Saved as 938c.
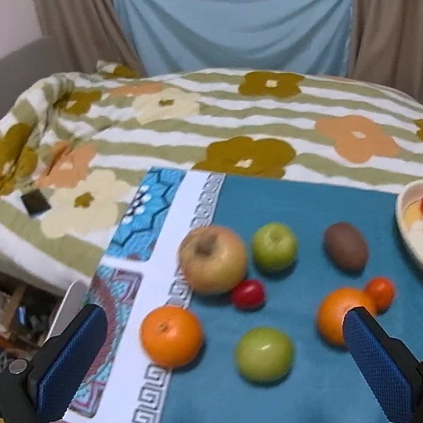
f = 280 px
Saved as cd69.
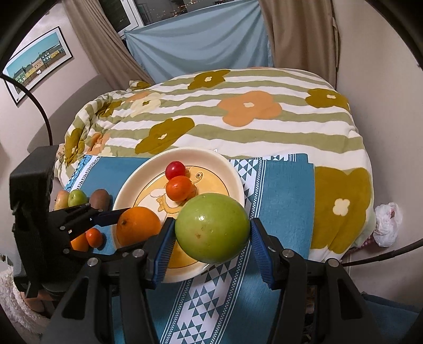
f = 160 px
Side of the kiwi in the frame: left.
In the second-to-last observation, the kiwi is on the right.
